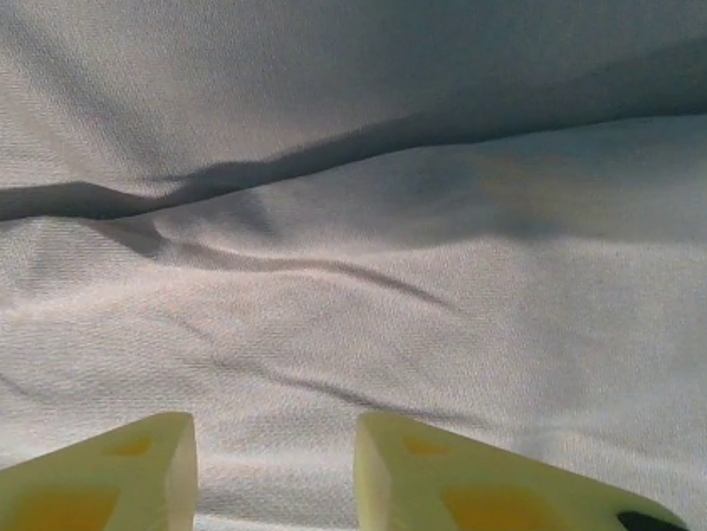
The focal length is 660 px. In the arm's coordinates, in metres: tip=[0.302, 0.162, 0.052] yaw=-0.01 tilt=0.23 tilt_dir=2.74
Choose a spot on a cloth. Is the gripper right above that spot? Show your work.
Cloth: at (118, 88)
Where the gripper would land: (317, 298)
Gap right in the image ≈ -0.037 m
Gap up in the image ≈ 0.041 m
Image right, in the arm's axes = (cos(yaw), sin(yaw)) = (cos(-0.01), sin(-0.01)) = (1.000, -0.010)
Image up, in the arm's axes = (-sin(yaw), cos(yaw)) = (0.010, 1.000)
Move = gap right × image right + gap up × image up = -0.037 × (1.000, -0.010) + 0.041 × (0.010, 1.000) = (-0.037, 0.041) m
Target = tip + move = (0.302, 0.162) + (-0.037, 0.041) = (0.265, 0.203) m
Length of the move = √((-0.037)² + 0.041²) = 0.055 m
Lined up (within 0.02 m)? 0.055 ≥ 0.02, so no
